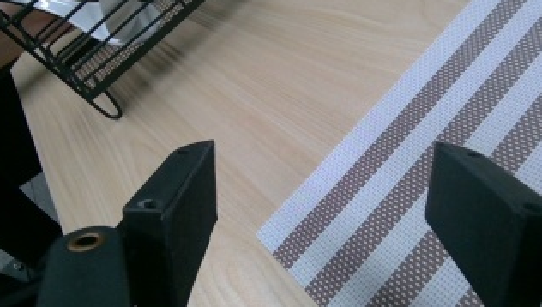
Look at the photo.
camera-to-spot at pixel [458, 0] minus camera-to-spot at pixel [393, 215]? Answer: 47 millimeters
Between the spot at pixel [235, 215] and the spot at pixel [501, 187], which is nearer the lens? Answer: the spot at pixel [501, 187]
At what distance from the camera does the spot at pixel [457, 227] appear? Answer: 88 millimeters
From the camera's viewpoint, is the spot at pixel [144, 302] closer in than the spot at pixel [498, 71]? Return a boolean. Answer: true
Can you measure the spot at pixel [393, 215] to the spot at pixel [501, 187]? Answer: 82 millimeters
